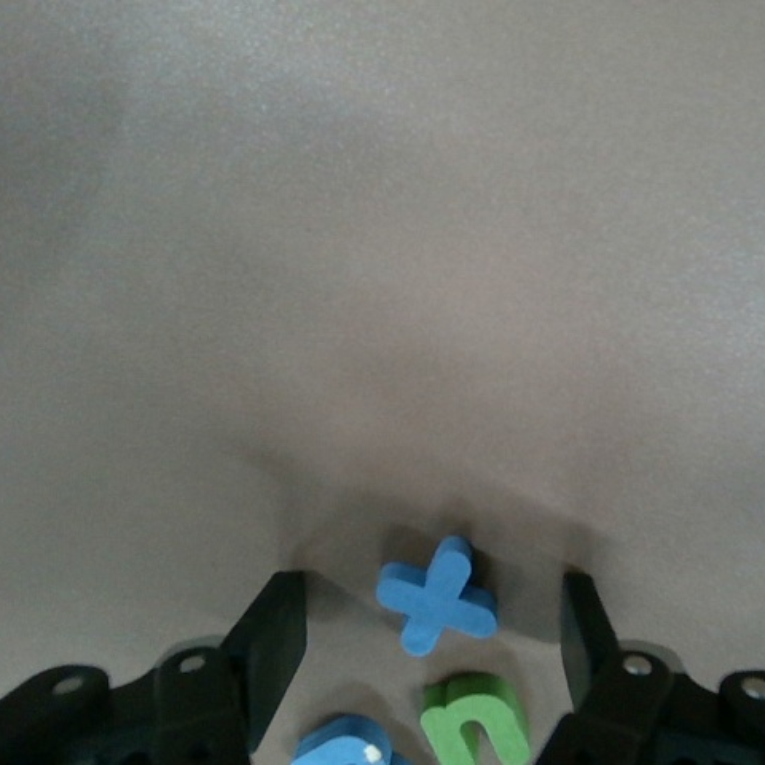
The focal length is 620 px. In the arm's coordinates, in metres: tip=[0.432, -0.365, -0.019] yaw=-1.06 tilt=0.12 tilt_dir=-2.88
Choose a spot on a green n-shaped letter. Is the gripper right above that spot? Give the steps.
Green n-shaped letter: pixel (462, 700)
Spot straight below the gripper: (431, 622)
Gap right in the image ≈ 0.009 m
Gap up in the image ≈ -0.012 m
Image right, in the arm's axes = (cos(yaw), sin(yaw)) = (cos(-1.06), sin(-1.06)) = (0.489, -0.872)
Image up, in the arm's axes = (-sin(yaw), cos(yaw)) = (0.872, 0.489)
Move = gap right · image right + gap up · image up = 0.009 · (0.489, -0.872) + (-0.012) · (0.872, 0.489) = (-0.006, -0.014) m
Goal = tip + move = (0.432, -0.365) + (-0.006, -0.014) = (0.426, -0.379) m
Distance to move = √((-0.006)² + (-0.014)²) = 0.015 m
Lined up (within 0.02 m)? 0.015 < 0.02, so yes
